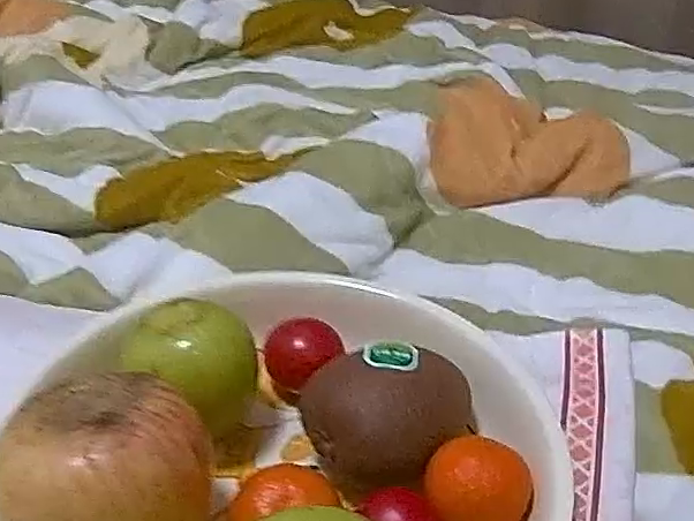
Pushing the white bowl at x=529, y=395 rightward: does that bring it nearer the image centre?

no

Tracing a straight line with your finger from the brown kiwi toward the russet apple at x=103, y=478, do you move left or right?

left

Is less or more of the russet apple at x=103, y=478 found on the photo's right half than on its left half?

less

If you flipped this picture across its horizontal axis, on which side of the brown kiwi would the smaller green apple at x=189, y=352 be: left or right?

left

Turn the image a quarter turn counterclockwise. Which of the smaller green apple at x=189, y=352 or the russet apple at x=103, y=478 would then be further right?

the russet apple

